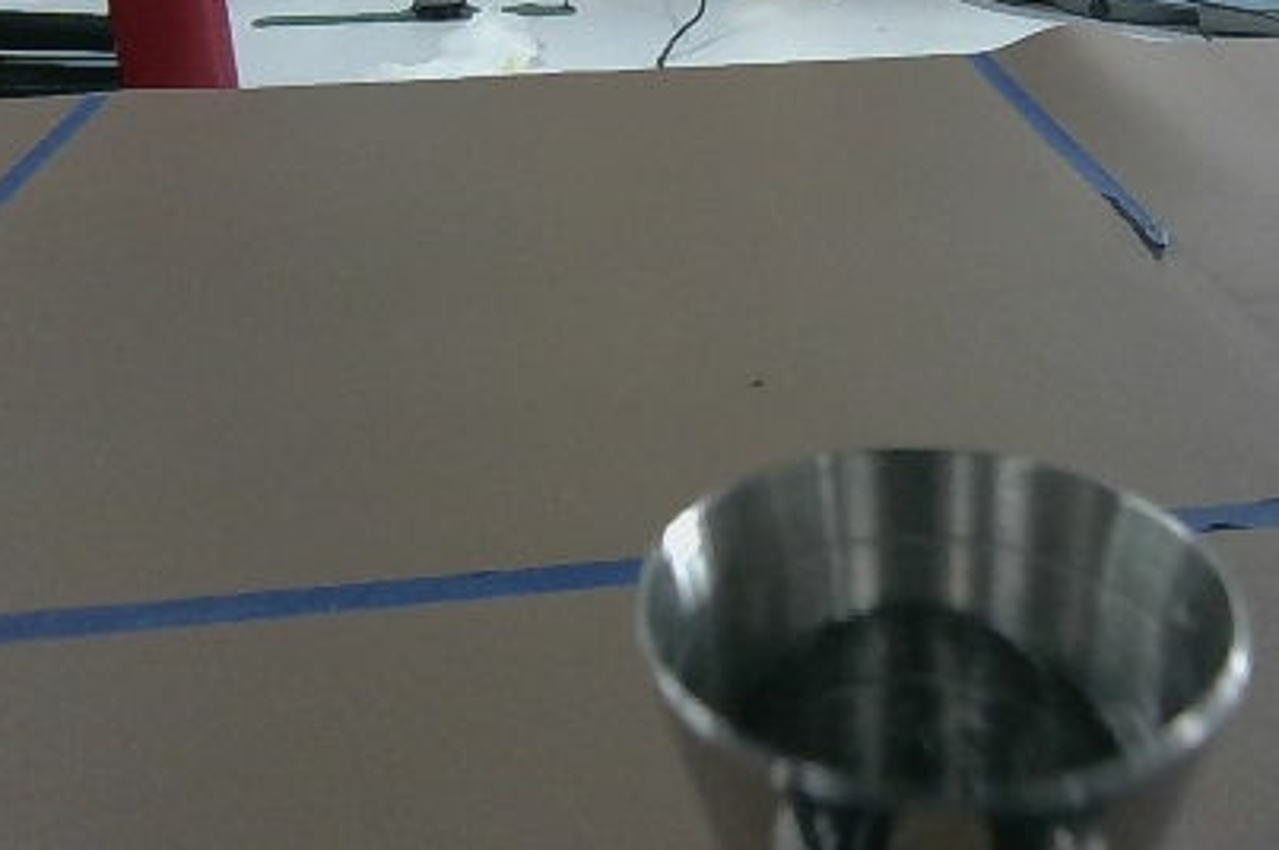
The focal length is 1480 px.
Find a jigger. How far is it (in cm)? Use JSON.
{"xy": [947, 670], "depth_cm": 17.5}
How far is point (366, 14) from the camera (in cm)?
121.9
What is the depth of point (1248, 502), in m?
0.35
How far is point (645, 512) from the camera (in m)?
0.35
